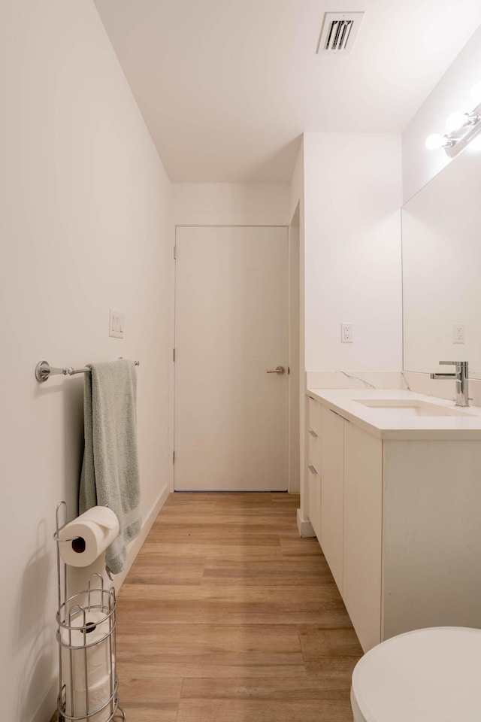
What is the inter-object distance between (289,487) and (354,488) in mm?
1767

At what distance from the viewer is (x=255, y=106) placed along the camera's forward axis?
79.4 inches

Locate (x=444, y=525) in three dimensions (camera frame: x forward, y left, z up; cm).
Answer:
(101, -53, -43)

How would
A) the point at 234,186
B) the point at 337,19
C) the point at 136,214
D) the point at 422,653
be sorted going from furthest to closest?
the point at 234,186
the point at 136,214
the point at 337,19
the point at 422,653

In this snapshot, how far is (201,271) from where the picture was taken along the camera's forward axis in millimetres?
2959

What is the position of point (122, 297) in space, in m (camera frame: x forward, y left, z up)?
(1.79, 0.55, 0.29)

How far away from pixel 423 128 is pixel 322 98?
546mm

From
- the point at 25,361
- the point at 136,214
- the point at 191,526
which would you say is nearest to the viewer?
the point at 25,361

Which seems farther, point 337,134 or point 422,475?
point 337,134

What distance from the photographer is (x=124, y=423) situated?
5.03 ft

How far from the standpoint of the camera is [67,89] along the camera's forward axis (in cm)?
120

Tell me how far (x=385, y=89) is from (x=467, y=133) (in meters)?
0.53

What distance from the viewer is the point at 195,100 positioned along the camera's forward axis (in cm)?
197

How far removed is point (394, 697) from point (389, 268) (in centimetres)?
206

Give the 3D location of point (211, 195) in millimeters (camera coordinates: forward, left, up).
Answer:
(2926, 219, 1254)

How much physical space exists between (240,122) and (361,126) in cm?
69

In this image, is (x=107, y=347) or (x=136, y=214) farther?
(x=136, y=214)

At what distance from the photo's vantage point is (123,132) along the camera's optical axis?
1.78 metres

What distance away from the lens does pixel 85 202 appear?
1.35m

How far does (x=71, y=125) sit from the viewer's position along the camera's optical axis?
1229 mm

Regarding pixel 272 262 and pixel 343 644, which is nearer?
pixel 343 644

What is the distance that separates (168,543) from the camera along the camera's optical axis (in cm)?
216

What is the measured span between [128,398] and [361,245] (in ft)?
5.17
